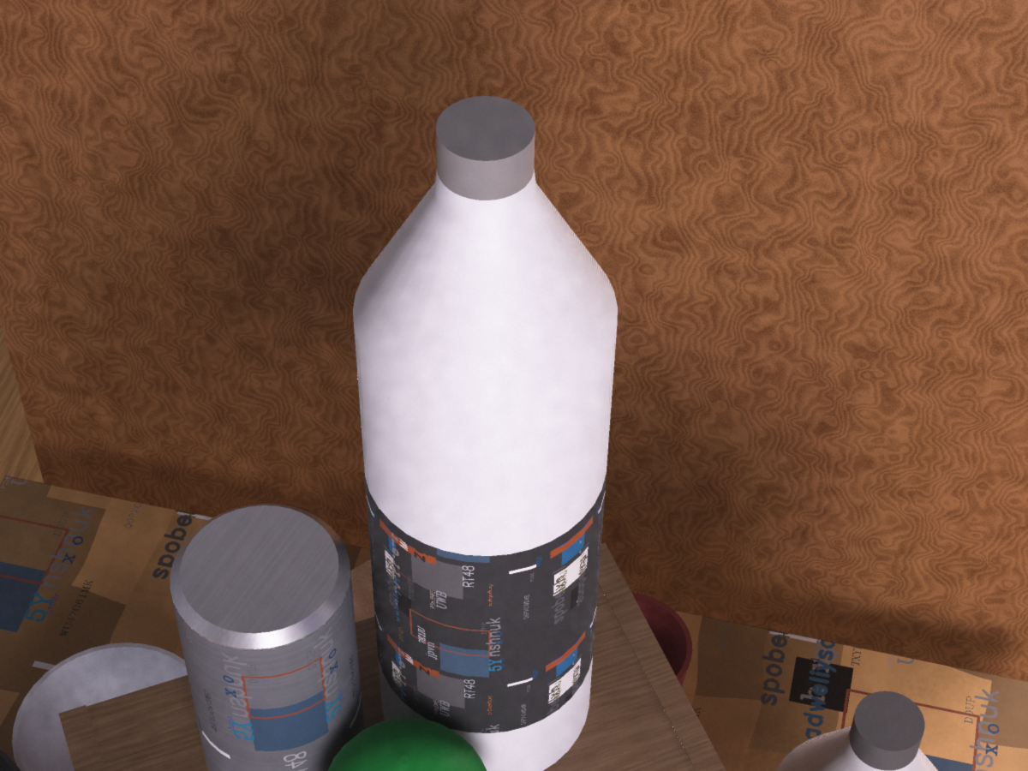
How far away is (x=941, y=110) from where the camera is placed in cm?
97.6

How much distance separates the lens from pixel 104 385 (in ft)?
4.292

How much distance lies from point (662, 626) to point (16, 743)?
1.256 ft

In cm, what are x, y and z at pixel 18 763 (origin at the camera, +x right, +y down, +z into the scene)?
(-28.7, 21.9, 111.8)

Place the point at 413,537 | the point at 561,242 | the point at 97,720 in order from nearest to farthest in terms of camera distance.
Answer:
the point at 561,242
the point at 413,537
the point at 97,720

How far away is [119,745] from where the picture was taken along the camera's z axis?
0.796 meters

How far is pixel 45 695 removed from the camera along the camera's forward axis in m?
1.160

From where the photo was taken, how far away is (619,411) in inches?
47.35

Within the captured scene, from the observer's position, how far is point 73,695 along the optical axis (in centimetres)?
117.3

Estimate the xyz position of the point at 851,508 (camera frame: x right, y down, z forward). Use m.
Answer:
(0.213, 0.078, 1.218)

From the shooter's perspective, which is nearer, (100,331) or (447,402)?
(447,402)

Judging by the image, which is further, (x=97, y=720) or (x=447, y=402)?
(x=97, y=720)

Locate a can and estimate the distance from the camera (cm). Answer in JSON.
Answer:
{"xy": [268, 639], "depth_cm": 68.8}

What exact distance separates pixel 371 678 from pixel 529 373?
25.3cm

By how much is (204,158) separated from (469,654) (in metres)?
0.500

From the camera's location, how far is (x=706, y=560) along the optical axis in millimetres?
1292

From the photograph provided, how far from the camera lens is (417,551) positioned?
0.679m

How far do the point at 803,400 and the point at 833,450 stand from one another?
0.046 meters
